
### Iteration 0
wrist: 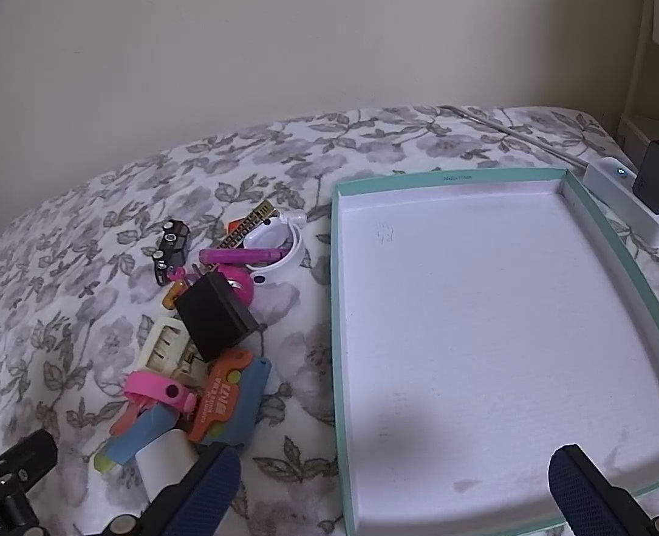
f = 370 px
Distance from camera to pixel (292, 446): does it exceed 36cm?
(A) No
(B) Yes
(A) No
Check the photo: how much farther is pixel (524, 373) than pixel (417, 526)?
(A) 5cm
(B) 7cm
(A) 5cm
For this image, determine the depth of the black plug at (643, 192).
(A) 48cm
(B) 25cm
(B) 25cm

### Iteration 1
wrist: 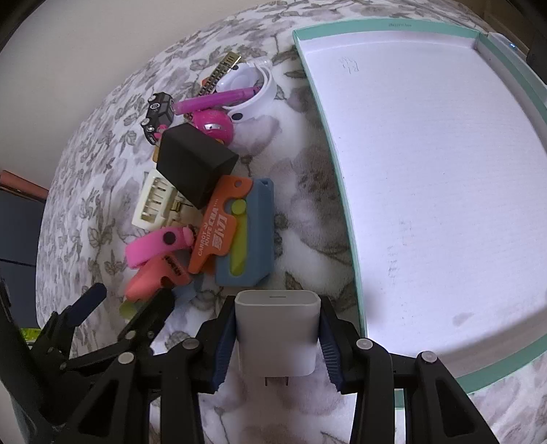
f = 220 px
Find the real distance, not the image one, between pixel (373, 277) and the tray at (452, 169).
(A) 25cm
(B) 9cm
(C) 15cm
(B) 9cm
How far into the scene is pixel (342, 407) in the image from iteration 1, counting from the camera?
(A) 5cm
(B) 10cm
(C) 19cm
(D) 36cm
(B) 10cm
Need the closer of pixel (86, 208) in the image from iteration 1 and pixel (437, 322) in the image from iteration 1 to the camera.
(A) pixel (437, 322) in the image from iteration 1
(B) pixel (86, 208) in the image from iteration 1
(A) pixel (437, 322) in the image from iteration 1
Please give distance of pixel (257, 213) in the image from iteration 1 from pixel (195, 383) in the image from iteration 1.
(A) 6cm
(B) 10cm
(B) 10cm
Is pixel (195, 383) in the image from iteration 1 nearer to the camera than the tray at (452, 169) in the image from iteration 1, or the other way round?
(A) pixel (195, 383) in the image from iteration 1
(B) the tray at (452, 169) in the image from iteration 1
(A) pixel (195, 383) in the image from iteration 1
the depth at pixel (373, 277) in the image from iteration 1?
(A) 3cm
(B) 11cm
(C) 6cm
(B) 11cm
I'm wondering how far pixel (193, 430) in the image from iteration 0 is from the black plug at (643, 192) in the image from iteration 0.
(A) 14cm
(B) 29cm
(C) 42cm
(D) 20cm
(C) 42cm
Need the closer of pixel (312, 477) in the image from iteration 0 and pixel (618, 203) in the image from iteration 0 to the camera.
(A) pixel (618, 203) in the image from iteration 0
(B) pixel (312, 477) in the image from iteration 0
(B) pixel (312, 477) in the image from iteration 0
